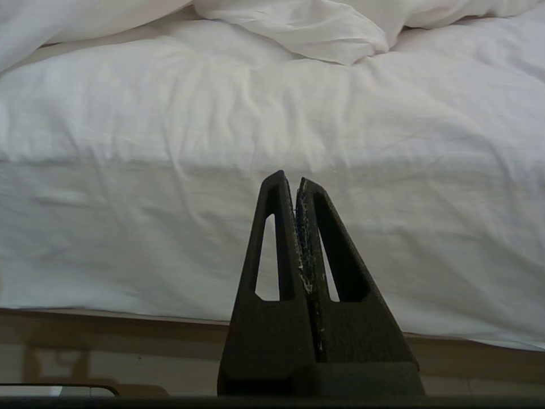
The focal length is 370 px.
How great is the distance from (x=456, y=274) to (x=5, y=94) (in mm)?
470

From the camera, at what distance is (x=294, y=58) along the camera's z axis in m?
0.397

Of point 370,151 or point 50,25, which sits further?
point 50,25

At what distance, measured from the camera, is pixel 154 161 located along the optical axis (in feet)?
1.082

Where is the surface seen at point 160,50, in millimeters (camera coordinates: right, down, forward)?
(-123, -170, 402)

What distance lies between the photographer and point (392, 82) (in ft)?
1.112

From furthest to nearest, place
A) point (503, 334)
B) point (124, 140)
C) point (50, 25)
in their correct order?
1. point (503, 334)
2. point (50, 25)
3. point (124, 140)

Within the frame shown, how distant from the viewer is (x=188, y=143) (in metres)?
0.328

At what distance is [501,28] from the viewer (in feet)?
1.466

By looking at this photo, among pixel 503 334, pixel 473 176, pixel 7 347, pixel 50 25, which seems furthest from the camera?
pixel 7 347

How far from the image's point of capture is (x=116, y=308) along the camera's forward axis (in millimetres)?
440

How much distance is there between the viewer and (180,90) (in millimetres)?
351

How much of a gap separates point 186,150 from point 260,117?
0.073 metres

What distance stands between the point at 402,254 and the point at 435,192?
67 mm

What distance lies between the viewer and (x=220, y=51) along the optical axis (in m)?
0.411

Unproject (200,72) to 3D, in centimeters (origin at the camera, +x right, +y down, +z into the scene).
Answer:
(-7.3, -13.3, 36.8)

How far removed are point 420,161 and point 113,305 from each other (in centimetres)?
37.5

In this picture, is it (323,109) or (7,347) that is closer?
(323,109)

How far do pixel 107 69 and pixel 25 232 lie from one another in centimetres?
19.8

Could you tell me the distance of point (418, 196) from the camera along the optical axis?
31.8cm

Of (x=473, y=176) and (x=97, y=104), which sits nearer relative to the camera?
(x=473, y=176)

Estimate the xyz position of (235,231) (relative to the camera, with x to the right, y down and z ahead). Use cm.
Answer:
(-3.6, 2.6, 35.3)

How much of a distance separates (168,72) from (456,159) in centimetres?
28.1
